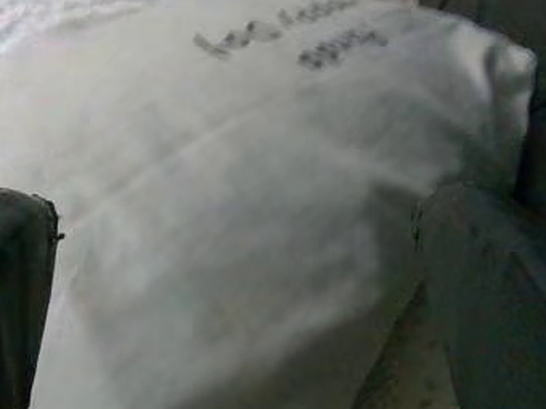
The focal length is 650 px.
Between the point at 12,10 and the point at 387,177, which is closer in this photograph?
the point at 387,177

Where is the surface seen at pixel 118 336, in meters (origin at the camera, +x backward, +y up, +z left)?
(-0.240, -0.049, 0.057)

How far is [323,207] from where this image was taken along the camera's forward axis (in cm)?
32.4

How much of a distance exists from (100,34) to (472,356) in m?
0.362

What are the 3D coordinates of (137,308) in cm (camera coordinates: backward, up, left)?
(-25.0, -4.0, 5.2)

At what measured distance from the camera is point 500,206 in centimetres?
9.0

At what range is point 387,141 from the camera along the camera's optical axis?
0.377 metres

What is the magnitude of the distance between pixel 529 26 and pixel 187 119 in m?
0.326

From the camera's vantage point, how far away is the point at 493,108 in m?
0.478

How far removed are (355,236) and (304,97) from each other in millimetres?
84

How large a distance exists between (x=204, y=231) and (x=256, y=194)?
0.118 feet

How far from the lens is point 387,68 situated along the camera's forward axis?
0.418 m

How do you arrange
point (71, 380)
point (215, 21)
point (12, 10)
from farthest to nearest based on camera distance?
point (12, 10), point (215, 21), point (71, 380)

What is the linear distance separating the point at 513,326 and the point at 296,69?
1.024ft

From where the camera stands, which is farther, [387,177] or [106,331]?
[387,177]

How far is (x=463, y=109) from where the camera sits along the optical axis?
1.465 ft

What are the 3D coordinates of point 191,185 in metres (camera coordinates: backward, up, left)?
(-0.295, 0.009, 0.037)

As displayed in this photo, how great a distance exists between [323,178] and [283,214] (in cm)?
3.6

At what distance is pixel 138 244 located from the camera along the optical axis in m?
0.267

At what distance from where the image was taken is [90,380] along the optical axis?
8.95 inches

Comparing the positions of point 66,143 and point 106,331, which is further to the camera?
point 66,143

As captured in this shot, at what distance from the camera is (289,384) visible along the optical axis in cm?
27.9

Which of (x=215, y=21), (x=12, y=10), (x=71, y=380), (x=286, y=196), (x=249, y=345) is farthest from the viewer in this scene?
(x=12, y=10)
